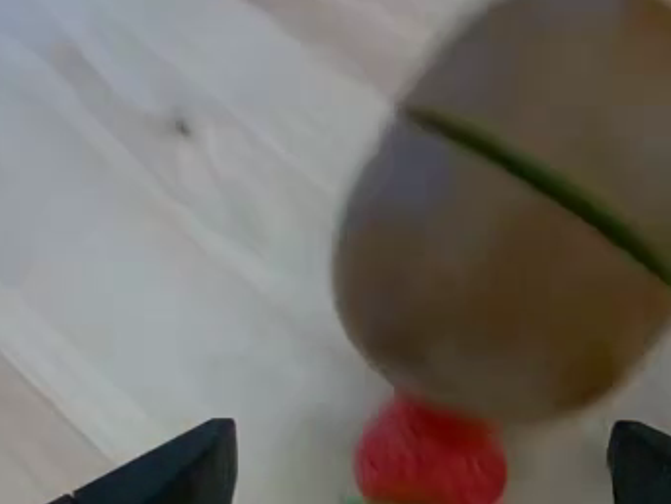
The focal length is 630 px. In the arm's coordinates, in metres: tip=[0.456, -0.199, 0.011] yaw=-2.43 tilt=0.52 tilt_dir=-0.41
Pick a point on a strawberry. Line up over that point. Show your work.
Strawberry: pixel (430, 462)
Where the gripper would land: (426, 448)
Gap right in the picture: about 0.000 m
Gap up in the picture: about -0.003 m
Picture right, in the arm's axes = (cos(yaw), sin(yaw)) = (cos(-2.43), sin(-2.43)) = (-0.757, -0.653)
Picture up, in the arm's axes = (-sin(yaw), cos(yaw)) = (0.653, -0.757)
Move = gap right * picture right + gap up * picture up = 0.000 * (-0.757, -0.653) + (-0.003) * (0.653, -0.757) = (-0.002, 0.002) m
New position = tip + move = (0.456, -0.199) + (-0.002, 0.002) = (0.454, -0.197) m
Length of the move = sqrt((-0.002)^2 + 0.002^2) = 0.003 m
Lined up already (within 0.02 m)? 0.003 < 0.02, so yes
